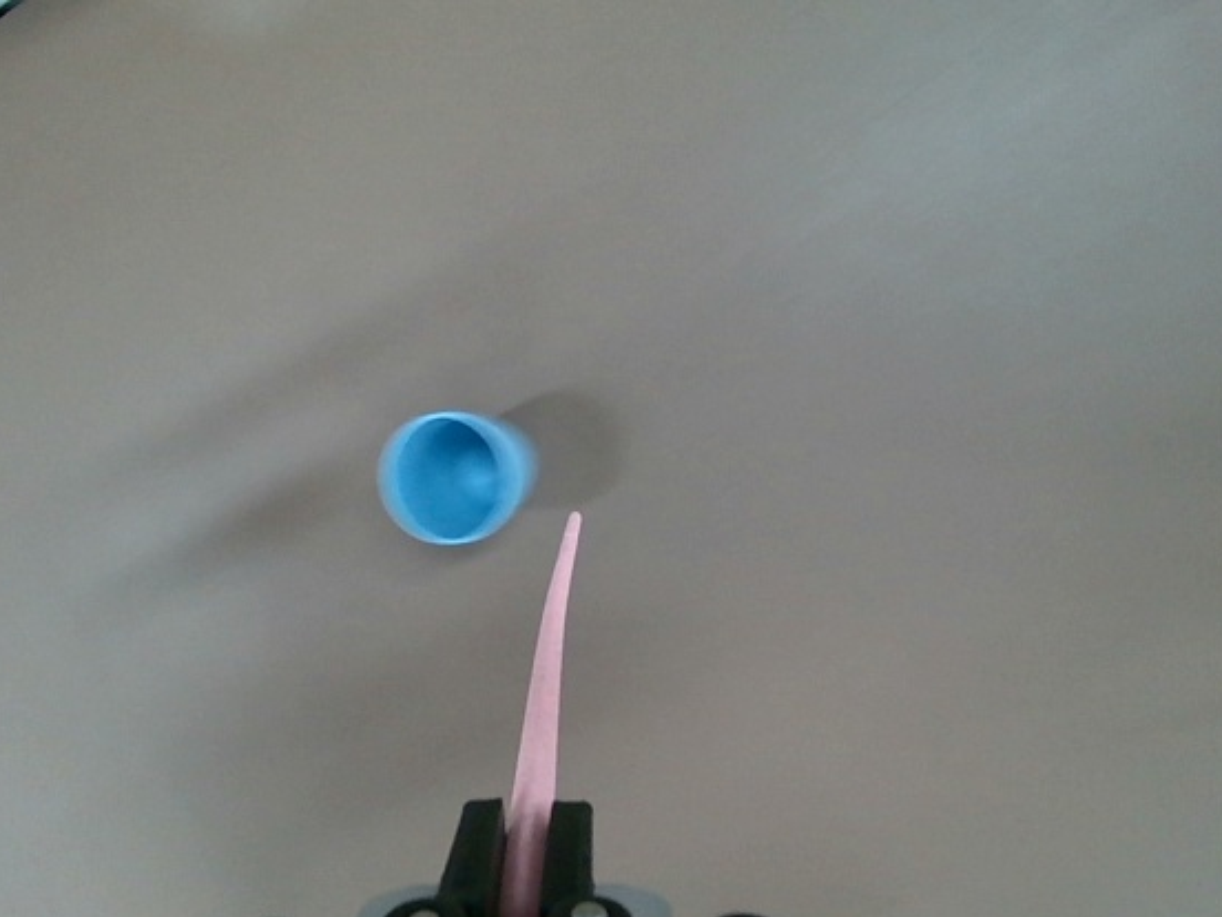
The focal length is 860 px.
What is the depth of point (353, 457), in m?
0.631
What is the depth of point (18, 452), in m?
0.681
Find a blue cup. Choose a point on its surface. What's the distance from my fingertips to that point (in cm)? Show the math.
Where the fingertips would meet: at (526, 847), depth ≈ 16.4 cm
Blue cup: at (457, 470), depth ≈ 59.4 cm
Ahead = object depth − fingertip depth = 59.4 − 16.4 = 43.0 cm
Right of the fingertips ≈ -7.6 cm
Down from the fingertips ≈ -10.4 cm
Straight-line distance = √(ahead² + right² + down²) = √(43.0² + (-7.6)² + (-10.4)²) = 44.9 cm
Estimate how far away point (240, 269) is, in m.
0.621
